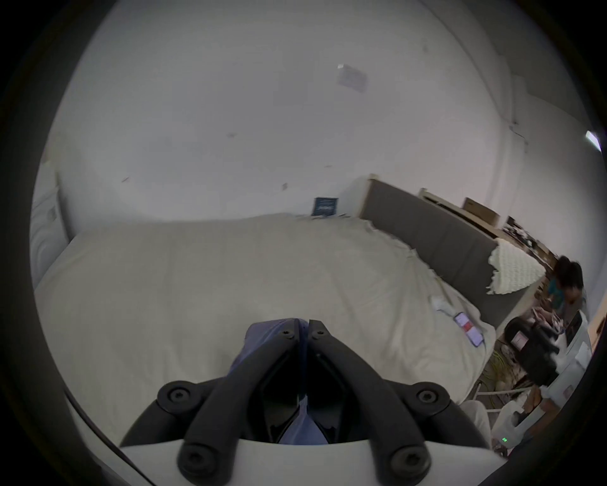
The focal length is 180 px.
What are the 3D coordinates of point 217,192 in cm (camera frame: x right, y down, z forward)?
(-48.9, -28.7, 91.5)

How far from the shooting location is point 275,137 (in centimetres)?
87.6

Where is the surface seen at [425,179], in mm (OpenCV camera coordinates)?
(1220, -644, 1465)

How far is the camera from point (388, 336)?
0.442 meters

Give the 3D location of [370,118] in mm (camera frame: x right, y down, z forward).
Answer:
(455, -857, 985)

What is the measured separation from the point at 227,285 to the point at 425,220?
929 millimetres

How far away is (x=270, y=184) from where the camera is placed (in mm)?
1013

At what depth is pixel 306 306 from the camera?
0.512 metres

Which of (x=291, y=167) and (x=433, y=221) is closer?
(x=433, y=221)

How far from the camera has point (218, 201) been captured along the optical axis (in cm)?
94.1

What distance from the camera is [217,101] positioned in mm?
655

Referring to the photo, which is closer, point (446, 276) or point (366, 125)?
point (446, 276)

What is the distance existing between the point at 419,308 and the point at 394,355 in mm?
236

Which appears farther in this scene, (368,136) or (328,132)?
(368,136)

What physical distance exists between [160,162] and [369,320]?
1.196 meters

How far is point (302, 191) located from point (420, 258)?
80.2 centimetres

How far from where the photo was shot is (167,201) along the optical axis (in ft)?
2.661

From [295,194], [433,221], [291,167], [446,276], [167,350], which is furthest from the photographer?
[295,194]

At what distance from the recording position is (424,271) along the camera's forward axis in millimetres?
711

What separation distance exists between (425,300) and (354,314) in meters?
0.323

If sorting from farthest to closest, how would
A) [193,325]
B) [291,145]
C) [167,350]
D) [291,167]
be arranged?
[291,167] > [291,145] > [193,325] > [167,350]

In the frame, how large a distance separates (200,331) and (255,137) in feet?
3.032

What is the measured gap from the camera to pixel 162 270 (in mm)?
503
